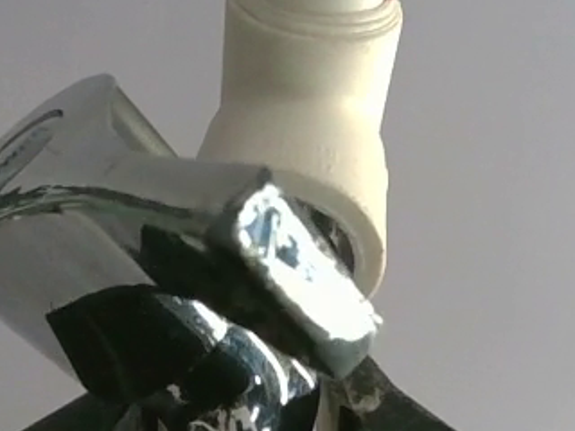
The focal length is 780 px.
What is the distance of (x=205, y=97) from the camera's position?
0.561 metres

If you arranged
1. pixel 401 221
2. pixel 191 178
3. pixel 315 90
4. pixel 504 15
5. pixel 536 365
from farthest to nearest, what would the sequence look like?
pixel 536 365 → pixel 401 221 → pixel 504 15 → pixel 315 90 → pixel 191 178

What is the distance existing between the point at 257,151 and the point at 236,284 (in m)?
0.053

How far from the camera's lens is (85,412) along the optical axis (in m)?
0.097

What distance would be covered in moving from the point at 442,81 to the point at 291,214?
1.593 ft

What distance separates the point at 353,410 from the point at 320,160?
0.047 metres

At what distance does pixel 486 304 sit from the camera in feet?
2.020

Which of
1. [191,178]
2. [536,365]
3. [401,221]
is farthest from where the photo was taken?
[536,365]

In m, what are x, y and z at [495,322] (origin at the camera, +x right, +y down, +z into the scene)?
(0.166, 0.086, 0.622)

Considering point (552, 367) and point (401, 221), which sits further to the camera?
point (552, 367)

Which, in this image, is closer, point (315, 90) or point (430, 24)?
point (315, 90)

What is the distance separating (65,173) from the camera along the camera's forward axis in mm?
98

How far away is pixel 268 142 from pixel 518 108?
45.8 centimetres

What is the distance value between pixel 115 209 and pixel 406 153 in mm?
497

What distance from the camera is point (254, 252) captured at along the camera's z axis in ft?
0.273

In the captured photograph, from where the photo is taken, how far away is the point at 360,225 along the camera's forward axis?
0.132 meters

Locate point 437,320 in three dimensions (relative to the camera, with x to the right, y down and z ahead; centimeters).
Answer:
(12.0, 8.5, 62.2)

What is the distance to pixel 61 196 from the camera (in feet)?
0.304

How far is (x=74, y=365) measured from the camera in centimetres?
10.2

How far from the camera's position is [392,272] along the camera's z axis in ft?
1.991

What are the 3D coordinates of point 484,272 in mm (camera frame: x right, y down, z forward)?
(153, 44, 605)
